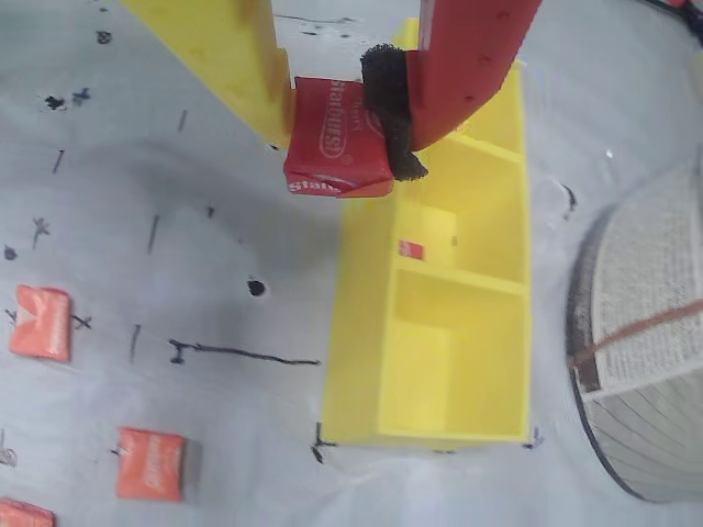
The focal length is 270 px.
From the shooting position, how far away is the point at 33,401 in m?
0.149

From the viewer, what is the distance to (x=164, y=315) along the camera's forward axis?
17.6cm

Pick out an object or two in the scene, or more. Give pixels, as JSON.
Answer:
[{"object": "red candy", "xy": [333, 147]}, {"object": "yellow box", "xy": [358, 328]}]
